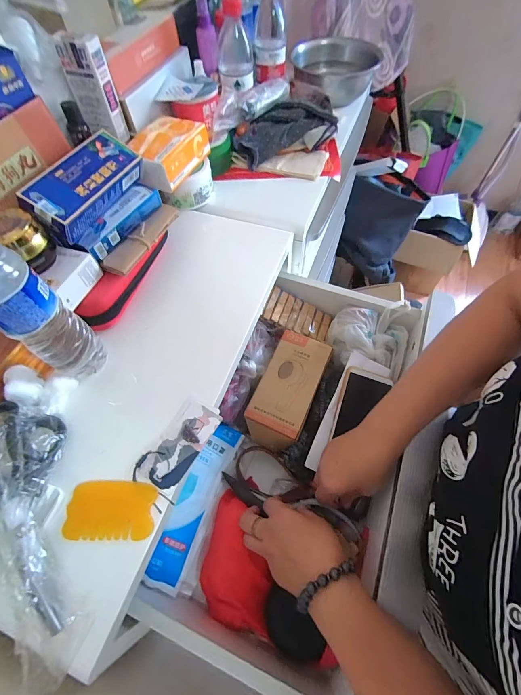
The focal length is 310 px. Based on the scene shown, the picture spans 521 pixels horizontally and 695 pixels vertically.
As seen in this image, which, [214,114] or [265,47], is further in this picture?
[265,47]

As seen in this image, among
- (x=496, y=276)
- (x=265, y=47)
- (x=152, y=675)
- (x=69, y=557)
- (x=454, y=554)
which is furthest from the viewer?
(x=496, y=276)

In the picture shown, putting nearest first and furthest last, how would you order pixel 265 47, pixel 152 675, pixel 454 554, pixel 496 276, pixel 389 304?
pixel 454 554 < pixel 152 675 < pixel 389 304 < pixel 265 47 < pixel 496 276

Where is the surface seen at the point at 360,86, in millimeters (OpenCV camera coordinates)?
(218, -568, 671)

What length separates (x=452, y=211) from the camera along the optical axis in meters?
1.420

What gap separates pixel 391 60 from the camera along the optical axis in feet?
3.053

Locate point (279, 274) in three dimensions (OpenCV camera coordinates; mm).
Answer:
(34, -130, 555)

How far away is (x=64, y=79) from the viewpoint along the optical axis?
41.9 centimetres

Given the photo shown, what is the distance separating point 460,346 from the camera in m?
0.338

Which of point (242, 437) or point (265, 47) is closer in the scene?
point (242, 437)

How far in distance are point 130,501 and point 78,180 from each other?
38.0 cm

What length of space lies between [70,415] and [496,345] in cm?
48.2

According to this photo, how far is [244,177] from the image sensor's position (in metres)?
0.600

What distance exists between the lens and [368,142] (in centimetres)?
137.2

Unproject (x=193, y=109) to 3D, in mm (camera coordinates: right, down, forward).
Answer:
(-113, -404, 523)

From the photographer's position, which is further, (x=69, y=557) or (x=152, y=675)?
(x=152, y=675)

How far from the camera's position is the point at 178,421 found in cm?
36.7

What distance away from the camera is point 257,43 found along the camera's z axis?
61.1 cm

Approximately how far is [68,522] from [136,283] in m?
0.299

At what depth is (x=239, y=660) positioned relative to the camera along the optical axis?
12.43 inches

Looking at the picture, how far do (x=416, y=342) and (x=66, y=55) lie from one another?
623 millimetres

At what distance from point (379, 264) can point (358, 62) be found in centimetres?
67.9

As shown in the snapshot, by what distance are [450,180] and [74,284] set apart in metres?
1.892
